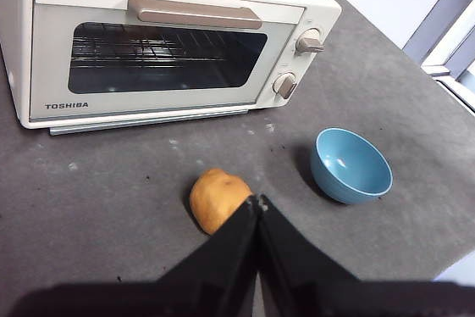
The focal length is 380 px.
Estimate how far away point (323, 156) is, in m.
0.576
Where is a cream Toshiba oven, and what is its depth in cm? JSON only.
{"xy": [135, 25], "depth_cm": 37.3}
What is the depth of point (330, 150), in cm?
58.2
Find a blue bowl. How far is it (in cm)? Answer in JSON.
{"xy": [350, 171], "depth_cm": 57.9}
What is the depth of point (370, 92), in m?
0.820
